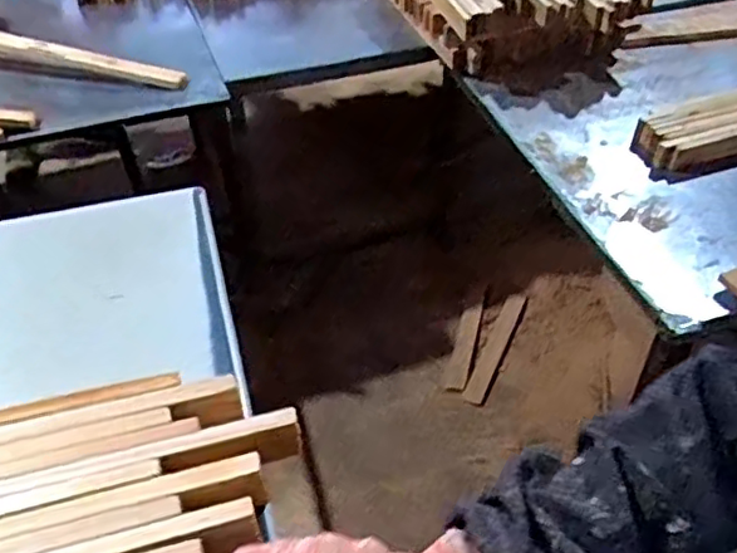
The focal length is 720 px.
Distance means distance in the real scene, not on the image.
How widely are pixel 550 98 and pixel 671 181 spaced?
0.326 meters

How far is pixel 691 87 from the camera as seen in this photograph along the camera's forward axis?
1.616 metres

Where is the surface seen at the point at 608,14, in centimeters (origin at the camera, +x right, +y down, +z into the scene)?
(51.7, -56.2, 154.8)

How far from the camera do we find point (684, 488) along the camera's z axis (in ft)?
1.300

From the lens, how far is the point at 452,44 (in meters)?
1.557

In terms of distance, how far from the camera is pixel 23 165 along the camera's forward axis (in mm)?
2365

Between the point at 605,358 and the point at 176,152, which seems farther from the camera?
the point at 176,152

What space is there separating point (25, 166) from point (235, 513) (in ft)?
7.148

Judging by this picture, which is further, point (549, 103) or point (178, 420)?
point (549, 103)

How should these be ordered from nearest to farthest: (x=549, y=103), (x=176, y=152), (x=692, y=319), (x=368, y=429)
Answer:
(x=692, y=319) → (x=549, y=103) → (x=368, y=429) → (x=176, y=152)

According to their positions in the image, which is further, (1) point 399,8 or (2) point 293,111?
(2) point 293,111

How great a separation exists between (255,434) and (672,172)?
3.475ft

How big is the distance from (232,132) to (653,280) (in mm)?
1131

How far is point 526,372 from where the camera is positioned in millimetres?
1793

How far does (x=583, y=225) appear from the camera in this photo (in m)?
1.285

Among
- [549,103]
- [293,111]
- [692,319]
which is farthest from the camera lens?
[293,111]

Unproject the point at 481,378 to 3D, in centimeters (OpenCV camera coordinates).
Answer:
(28.2, 25.4, 178.8)

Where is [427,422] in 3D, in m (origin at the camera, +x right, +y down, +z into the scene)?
(0.141, 0.347, 1.710)

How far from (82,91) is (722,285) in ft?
4.342

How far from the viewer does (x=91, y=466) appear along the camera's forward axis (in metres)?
0.550

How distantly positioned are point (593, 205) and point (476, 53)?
475 mm

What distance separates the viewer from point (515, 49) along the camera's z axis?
1539 mm

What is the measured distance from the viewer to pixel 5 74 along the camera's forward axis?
1.546 metres
